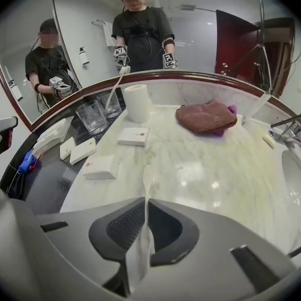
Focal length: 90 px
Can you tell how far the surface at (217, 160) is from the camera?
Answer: 16.5cm
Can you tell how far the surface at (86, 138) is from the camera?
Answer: 26.6cm
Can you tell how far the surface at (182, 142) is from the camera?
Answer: 20.6cm
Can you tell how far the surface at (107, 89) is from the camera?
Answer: 31.3cm
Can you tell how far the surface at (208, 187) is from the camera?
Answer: 13.5cm
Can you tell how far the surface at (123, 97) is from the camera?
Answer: 34.1cm
